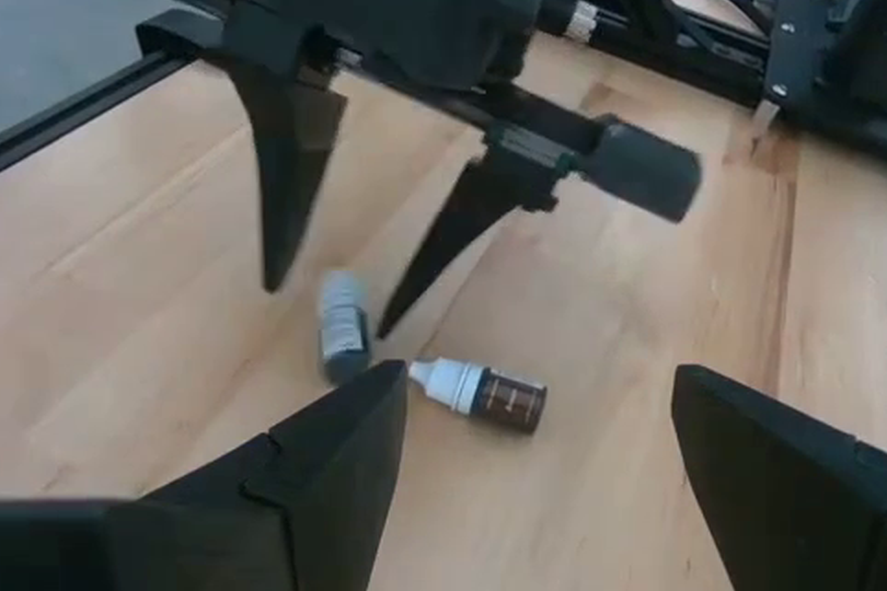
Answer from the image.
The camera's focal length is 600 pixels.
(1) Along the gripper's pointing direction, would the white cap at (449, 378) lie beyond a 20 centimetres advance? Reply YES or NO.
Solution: NO
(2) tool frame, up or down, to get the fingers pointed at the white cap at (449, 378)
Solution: down
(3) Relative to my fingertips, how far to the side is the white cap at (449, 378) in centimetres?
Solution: left by 2.7
